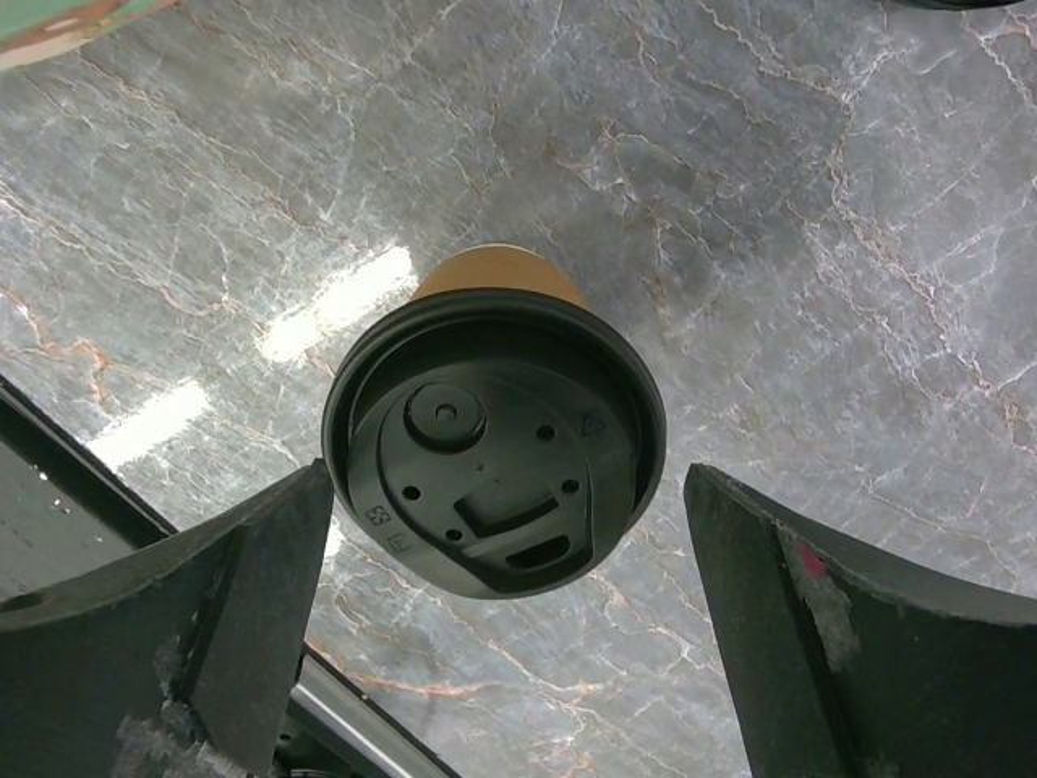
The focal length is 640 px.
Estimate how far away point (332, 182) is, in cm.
22.1
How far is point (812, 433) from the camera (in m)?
0.28
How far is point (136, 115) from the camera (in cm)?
20.9
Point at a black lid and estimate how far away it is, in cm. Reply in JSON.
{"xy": [495, 422], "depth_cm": 14.5}
